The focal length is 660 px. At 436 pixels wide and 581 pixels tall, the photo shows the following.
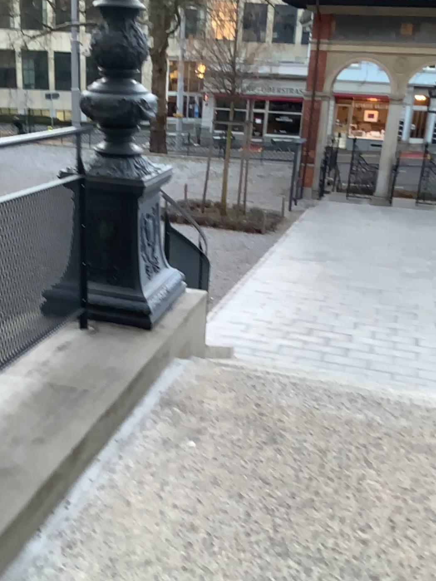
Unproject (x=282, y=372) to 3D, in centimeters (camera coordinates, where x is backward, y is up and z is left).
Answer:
(-348, -43, -34)

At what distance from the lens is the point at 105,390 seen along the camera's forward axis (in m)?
2.76

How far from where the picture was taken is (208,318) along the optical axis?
423cm

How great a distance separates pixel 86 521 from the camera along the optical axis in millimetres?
2204

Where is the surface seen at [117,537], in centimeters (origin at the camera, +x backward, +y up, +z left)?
(-214, -81, 33)

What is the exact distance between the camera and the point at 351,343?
4.01 m

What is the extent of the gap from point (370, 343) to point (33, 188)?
89.3 inches

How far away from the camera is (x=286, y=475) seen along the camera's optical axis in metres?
2.54

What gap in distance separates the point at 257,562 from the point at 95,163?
205 cm

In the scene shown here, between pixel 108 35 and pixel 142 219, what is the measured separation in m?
0.93

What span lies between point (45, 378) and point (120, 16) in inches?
68.4

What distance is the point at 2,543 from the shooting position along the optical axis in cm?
198

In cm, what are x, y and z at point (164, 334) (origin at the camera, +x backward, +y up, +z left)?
(-337, -23, 28)

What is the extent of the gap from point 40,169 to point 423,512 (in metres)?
2.01

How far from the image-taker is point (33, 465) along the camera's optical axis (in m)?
2.22

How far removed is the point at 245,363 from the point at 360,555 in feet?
5.10

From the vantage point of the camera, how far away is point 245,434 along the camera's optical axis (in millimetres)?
2811

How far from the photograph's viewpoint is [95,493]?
7.72ft
